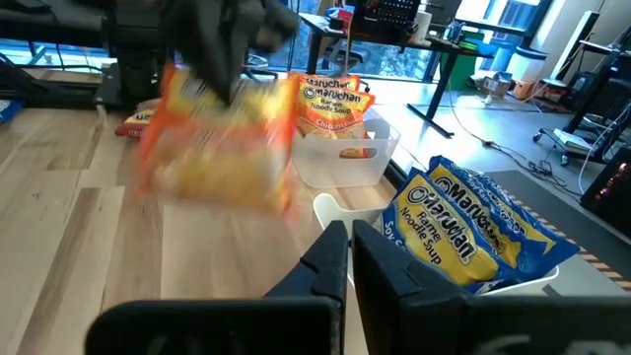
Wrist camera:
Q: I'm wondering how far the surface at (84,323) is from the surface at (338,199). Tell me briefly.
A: 29.4 centimetres
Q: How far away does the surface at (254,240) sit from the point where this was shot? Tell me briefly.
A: 34.9 centimetres or so.
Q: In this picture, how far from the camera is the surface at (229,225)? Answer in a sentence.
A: I'd estimate 36.0 centimetres.
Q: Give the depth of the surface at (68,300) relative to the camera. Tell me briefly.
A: Depth: 25.5 centimetres.
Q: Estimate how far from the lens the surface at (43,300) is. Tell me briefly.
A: Around 25.2 centimetres.
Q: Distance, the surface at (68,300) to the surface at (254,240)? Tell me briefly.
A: Estimated: 16.4 centimetres.
